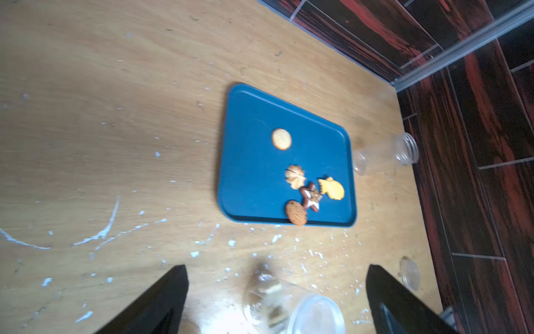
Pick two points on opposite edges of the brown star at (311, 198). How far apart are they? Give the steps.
Real span ≈ 5.2 cm
Opposite edges: (303, 186), (318, 210)
Apparent span = √((318 − 303)² + (210 − 186)²) = 28 px
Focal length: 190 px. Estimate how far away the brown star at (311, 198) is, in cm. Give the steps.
Depth = focal length × real span / apparent span = 190 × 5.2 / 28 = 35.3 cm
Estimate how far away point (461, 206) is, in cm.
56.8
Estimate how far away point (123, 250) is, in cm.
20.6
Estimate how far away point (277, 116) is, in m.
0.368
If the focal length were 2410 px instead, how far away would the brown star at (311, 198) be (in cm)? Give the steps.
Depth = focal length × real span / apparent span = 2410 × 5.2 / 28 = 447.6 cm
